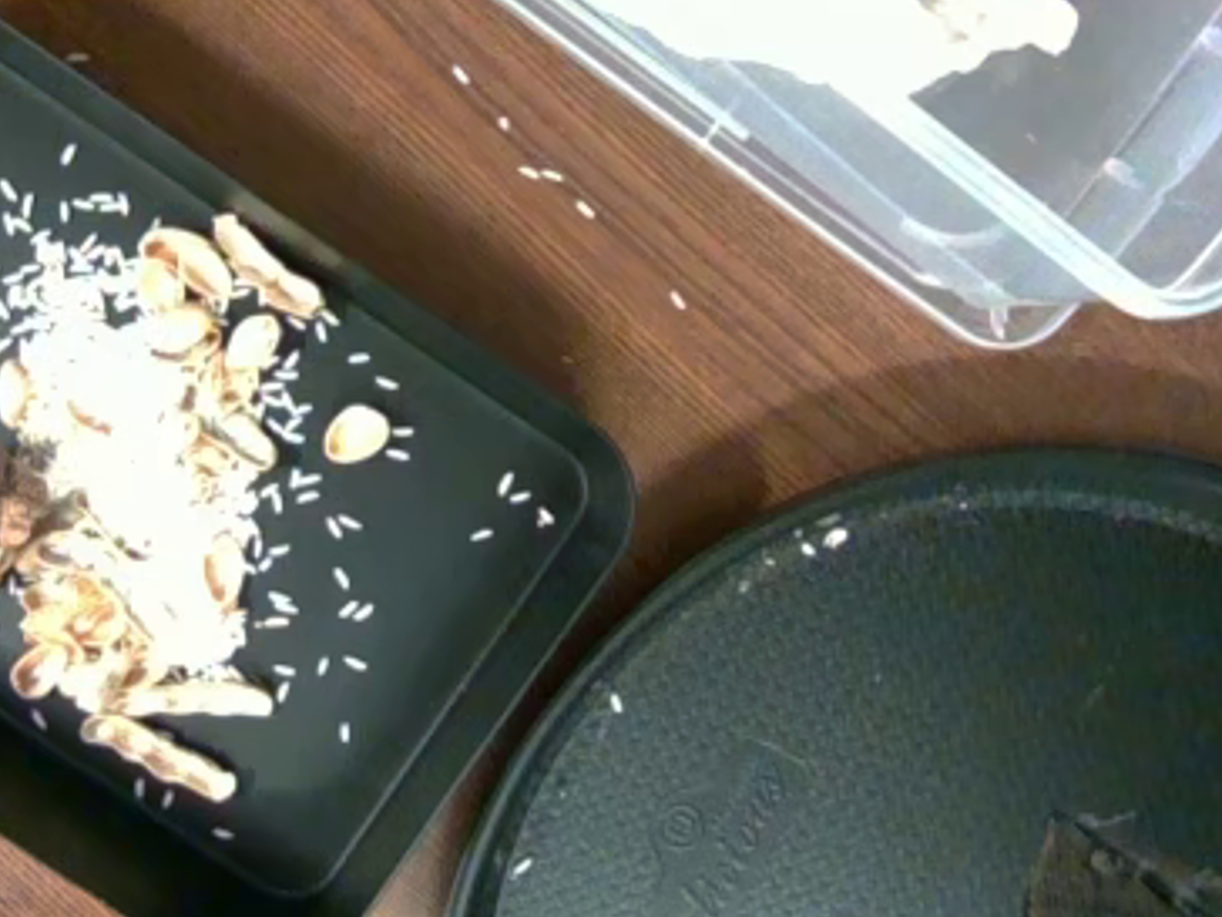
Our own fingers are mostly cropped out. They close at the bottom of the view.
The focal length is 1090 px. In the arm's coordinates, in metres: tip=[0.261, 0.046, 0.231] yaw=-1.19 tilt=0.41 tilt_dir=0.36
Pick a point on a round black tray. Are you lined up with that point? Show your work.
Round black tray: at (1018, 636)
Spot straight below the gripper: (500, 567)
Error right in the picture ≈ 0.160 m
Error up in the picture ≈ -0.020 m
Picture right, in the arm's axes = (cos(yaw), sin(yaw)) = (cos(-1.19), sin(-1.19)) = (0.372, -0.928)
Picture up, in the arm's axes = (-sin(yaw), cos(yaw)) = (0.928, 0.372)
Move = error right · picture right + error up · picture up = 0.160 · (0.372, -0.928) + (-0.020) · (0.928, 0.372) = (0.041, -0.156) m
Goal = tip + move = (0.261, 0.046) + (0.041, -0.156) = (0.302, -0.110) m
Distance to move = √(0.041² + (-0.156)²) = 0.161 m
Lined up (within 0.02 m)? 0.161 ≥ 0.02, so no
